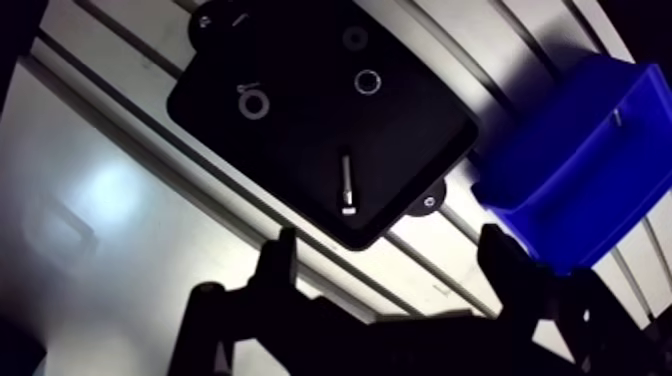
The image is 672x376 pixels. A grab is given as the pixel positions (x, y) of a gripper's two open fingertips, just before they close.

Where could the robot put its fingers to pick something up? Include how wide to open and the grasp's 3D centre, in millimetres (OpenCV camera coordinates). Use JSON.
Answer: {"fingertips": [[310, 194], [382, 198]], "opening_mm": 58, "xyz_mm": [20, 4, 306]}

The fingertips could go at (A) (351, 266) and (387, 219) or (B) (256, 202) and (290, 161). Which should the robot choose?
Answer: B

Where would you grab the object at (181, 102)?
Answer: [[264, 213], [302, 163]]

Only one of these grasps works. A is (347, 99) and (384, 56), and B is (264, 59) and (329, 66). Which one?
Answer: A

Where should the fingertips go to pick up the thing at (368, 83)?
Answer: [[340, 84], [393, 74]]

